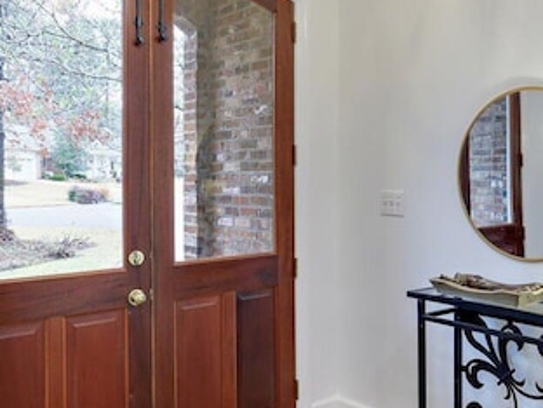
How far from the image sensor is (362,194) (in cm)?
319

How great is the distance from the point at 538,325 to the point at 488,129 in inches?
35.6

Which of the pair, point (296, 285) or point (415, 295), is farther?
point (296, 285)

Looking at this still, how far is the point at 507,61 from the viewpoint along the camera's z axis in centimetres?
242

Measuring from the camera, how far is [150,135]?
2.75 meters

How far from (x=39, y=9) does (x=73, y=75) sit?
277mm

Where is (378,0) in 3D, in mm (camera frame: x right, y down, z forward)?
(556, -1053, 3047)

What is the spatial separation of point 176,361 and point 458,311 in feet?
4.28

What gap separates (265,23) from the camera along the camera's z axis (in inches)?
122

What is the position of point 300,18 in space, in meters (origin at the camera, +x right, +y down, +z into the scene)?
(0.16, -0.98, 3.19)

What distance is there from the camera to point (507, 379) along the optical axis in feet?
7.59

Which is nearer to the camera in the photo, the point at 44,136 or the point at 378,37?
the point at 44,136

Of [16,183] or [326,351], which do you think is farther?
[326,351]

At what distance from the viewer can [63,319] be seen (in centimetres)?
261

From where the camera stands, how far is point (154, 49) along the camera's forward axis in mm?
2755

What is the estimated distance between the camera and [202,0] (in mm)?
2902

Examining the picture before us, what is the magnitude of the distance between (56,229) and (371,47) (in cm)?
172

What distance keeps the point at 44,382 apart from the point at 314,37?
2.05 metres

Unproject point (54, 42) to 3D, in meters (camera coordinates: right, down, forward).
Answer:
(-0.84, -0.65, 2.57)

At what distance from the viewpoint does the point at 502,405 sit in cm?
248

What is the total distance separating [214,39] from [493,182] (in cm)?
148
